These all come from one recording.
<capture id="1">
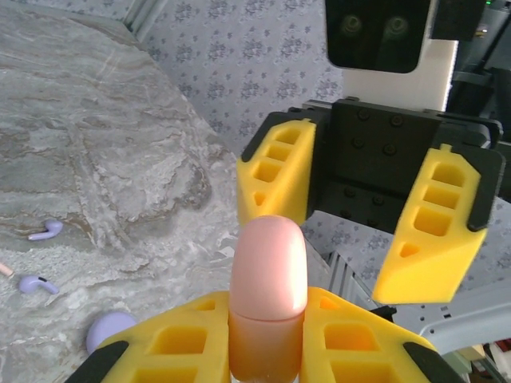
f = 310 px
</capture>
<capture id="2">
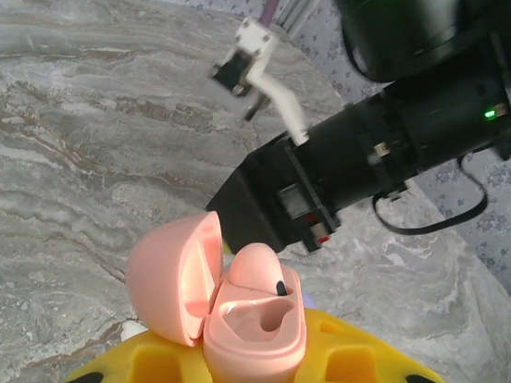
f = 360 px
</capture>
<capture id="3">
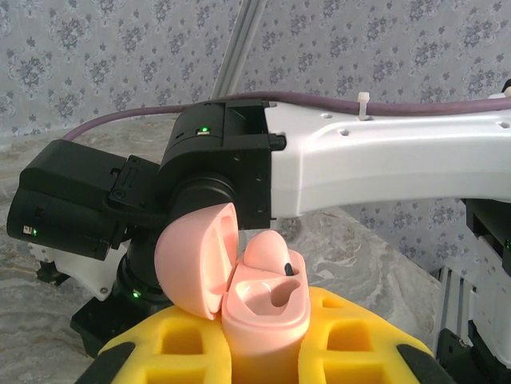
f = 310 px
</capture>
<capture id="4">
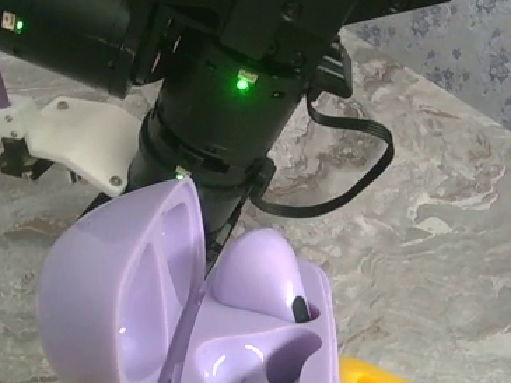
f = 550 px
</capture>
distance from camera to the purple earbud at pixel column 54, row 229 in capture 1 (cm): 32.3
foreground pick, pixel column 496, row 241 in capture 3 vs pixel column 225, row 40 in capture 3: pixel column 496, row 241 in capture 3
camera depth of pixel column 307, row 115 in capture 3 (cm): 19.0
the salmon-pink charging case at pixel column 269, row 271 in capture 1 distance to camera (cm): 7.5
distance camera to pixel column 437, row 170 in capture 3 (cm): 18.7
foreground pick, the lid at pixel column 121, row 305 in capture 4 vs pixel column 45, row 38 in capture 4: lid at pixel column 121, row 305 in capture 4
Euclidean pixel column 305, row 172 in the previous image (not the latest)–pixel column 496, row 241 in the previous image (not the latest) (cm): 21.6
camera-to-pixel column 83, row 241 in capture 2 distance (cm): 27.1
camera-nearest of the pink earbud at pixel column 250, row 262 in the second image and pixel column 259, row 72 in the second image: pink earbud at pixel column 250, row 262 in the second image
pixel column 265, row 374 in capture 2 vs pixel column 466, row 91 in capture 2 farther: pixel column 466, row 91 in capture 2
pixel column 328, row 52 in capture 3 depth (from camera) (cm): 72.9
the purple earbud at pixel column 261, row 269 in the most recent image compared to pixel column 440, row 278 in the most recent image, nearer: purple earbud at pixel column 261, row 269 in the most recent image
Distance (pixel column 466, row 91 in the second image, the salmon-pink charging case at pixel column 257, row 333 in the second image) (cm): 17.6
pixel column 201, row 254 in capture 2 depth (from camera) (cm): 7.9
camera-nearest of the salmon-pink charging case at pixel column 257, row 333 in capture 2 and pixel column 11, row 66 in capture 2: salmon-pink charging case at pixel column 257, row 333 in capture 2
